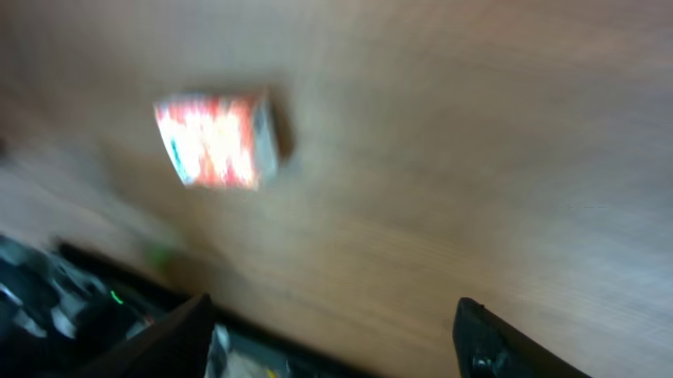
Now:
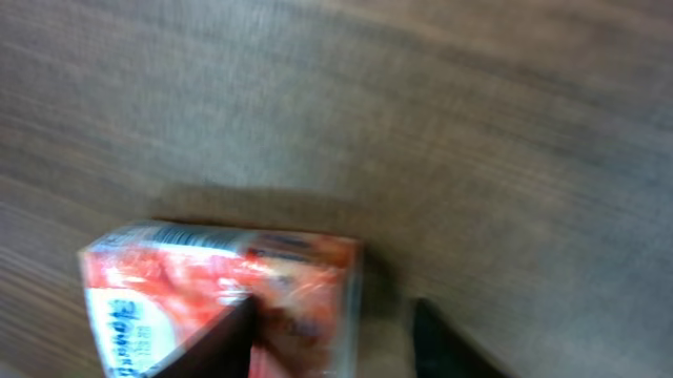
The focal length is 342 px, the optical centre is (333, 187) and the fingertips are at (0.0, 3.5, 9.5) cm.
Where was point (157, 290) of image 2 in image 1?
[183, 121]
